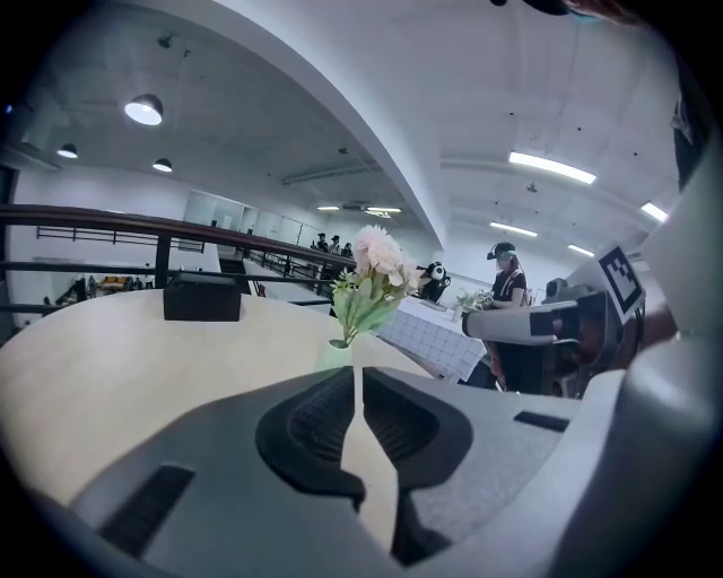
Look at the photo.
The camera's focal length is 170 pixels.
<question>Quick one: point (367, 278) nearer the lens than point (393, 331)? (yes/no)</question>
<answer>yes</answer>
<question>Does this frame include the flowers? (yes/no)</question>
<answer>yes</answer>
